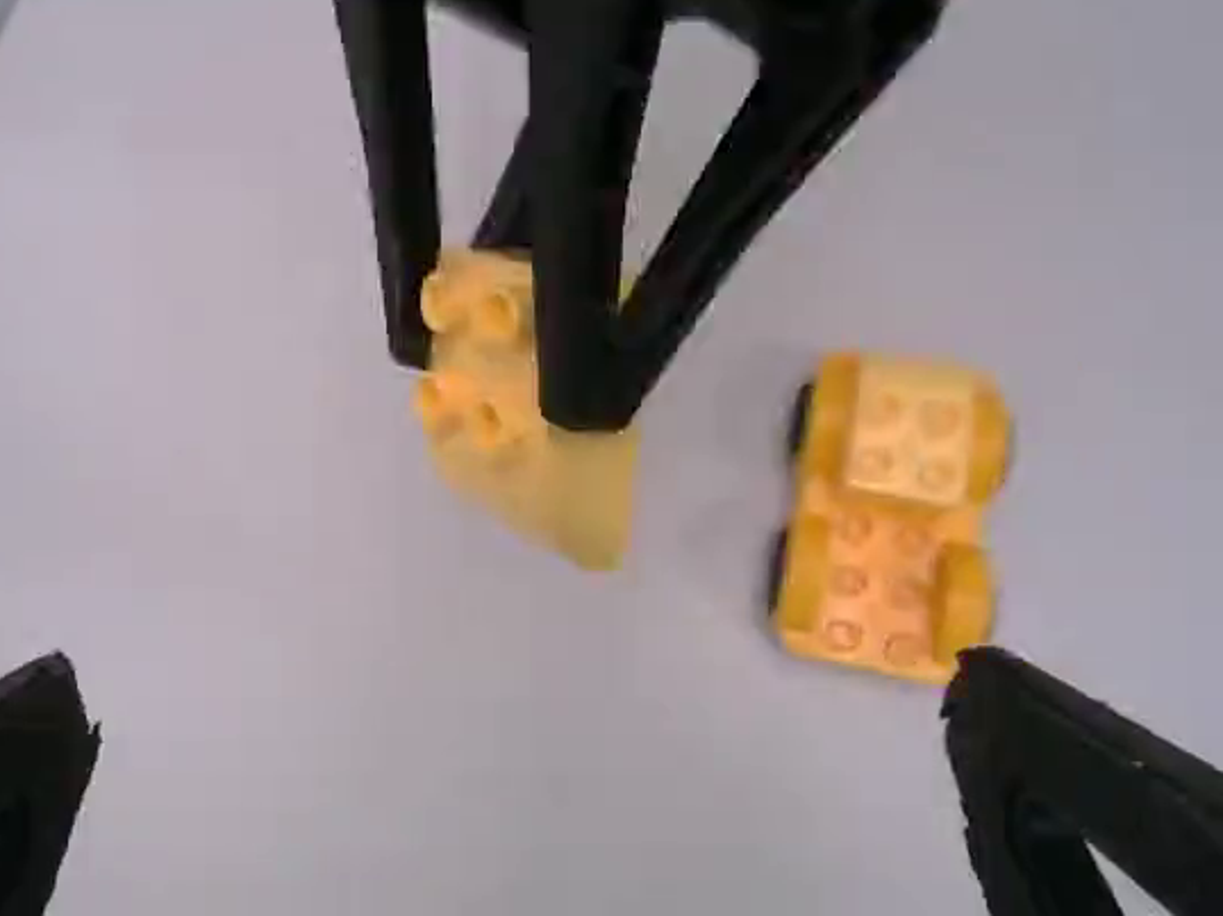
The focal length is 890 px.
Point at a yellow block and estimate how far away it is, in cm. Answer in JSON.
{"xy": [558, 483], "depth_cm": 12.9}
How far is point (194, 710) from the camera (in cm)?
30.9
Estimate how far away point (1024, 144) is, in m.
0.315
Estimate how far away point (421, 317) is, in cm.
14.5
